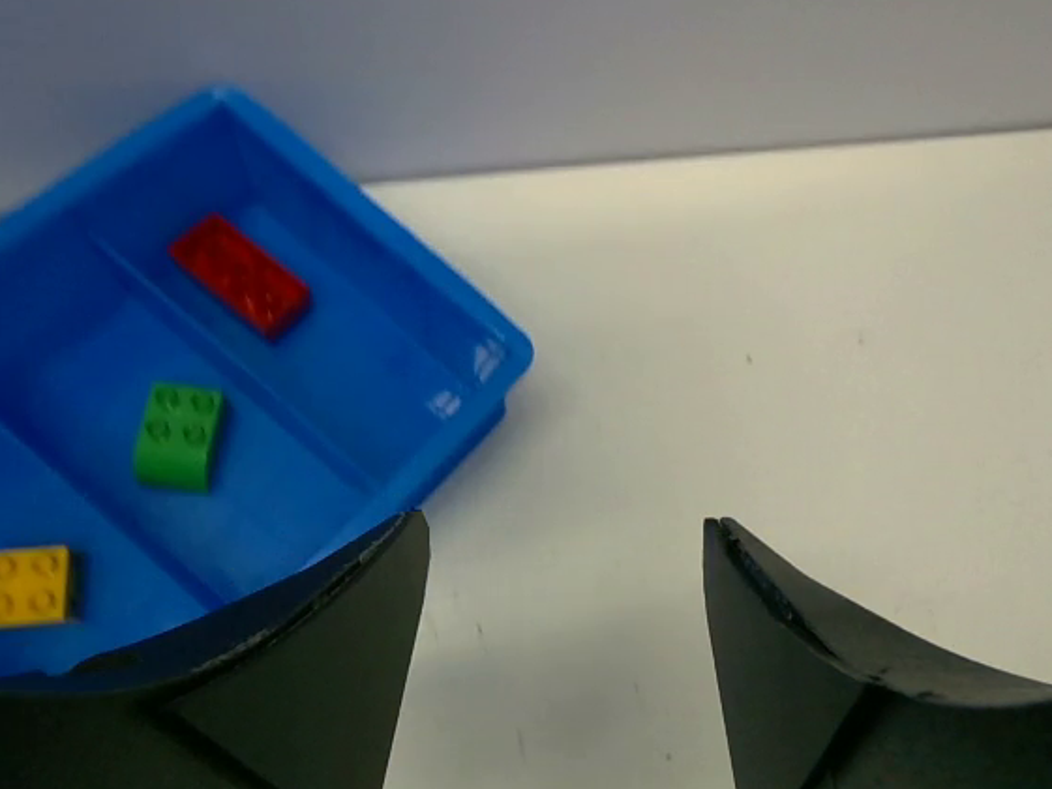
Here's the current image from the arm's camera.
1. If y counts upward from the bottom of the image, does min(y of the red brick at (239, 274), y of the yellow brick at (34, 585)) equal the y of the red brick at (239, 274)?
no
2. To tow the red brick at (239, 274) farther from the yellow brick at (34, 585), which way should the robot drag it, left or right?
right
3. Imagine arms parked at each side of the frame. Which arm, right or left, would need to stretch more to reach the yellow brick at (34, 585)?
right
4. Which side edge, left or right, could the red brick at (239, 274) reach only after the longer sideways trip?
right
